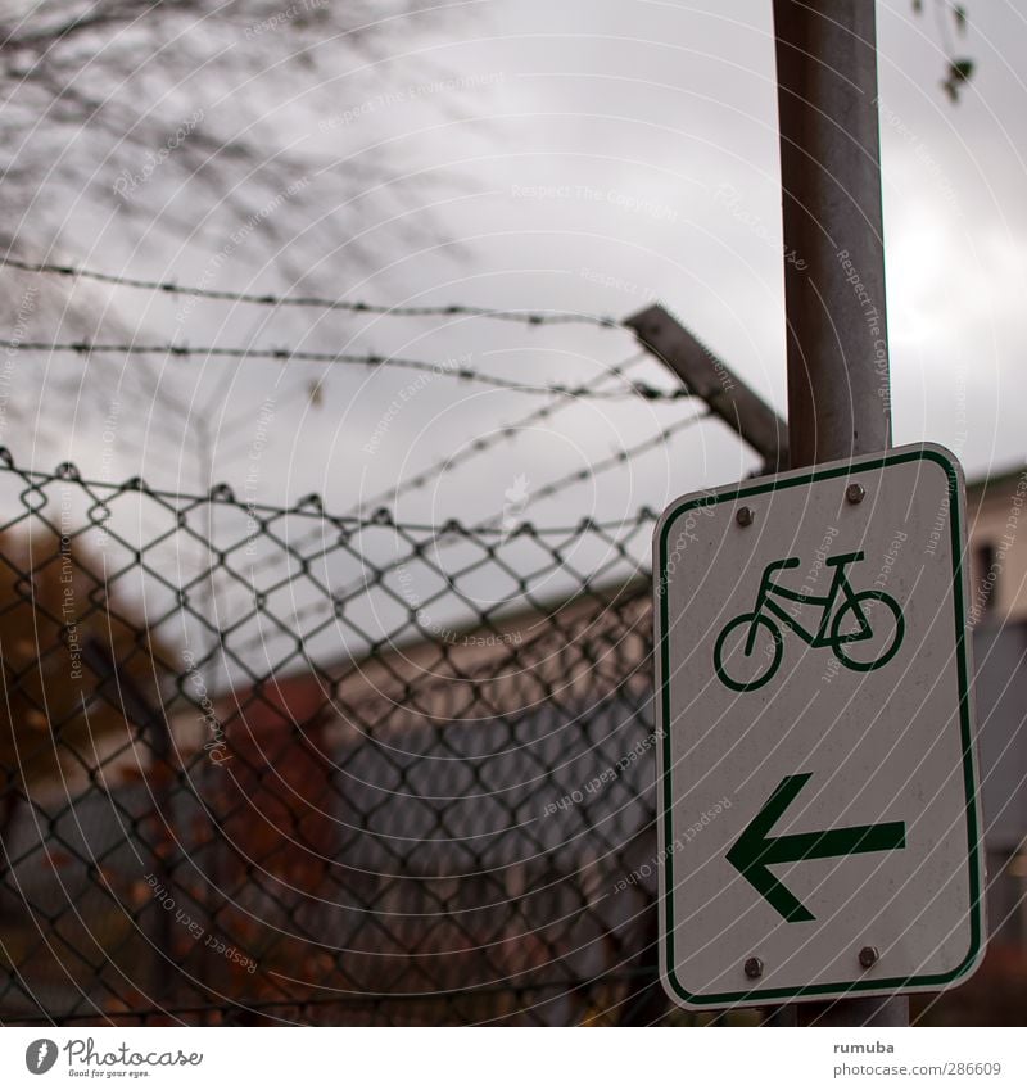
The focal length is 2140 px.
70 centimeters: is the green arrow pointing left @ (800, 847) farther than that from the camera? Yes.
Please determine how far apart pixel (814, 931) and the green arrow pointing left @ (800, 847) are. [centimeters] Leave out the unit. 4.5
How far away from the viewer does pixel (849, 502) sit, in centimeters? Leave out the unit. 121.1
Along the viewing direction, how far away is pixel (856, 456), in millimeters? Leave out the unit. 1221
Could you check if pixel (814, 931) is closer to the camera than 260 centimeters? Yes.
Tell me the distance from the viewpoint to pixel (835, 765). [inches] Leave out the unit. 45.2
